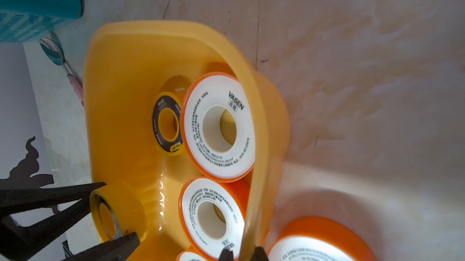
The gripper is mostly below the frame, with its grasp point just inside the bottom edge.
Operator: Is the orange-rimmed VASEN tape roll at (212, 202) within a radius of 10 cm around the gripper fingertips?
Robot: yes
